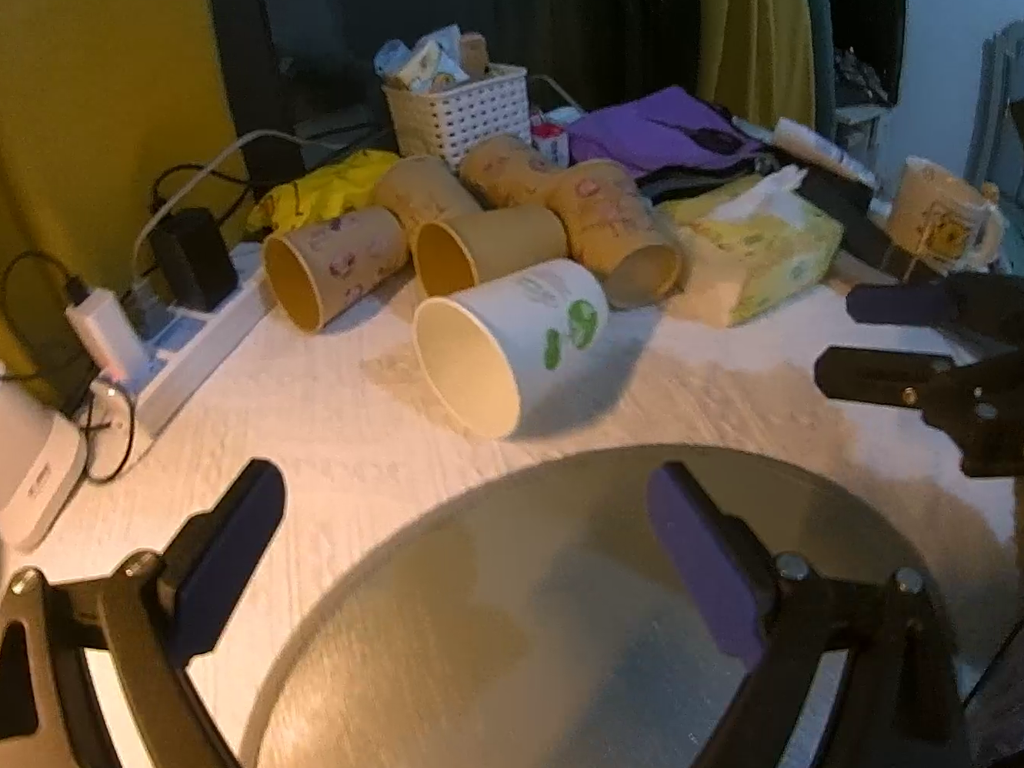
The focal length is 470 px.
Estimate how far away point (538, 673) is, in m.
0.142
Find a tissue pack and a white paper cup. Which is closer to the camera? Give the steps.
Tissue pack: pixel (745, 265), depth ≈ 23.6 cm
White paper cup: pixel (497, 345), depth ≈ 19.9 cm
Comparison: 19.9 < 23.6
Closer to the camera: white paper cup
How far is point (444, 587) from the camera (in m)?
0.175
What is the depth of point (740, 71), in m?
0.759
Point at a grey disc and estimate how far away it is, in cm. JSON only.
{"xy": [518, 662], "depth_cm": 14.7}
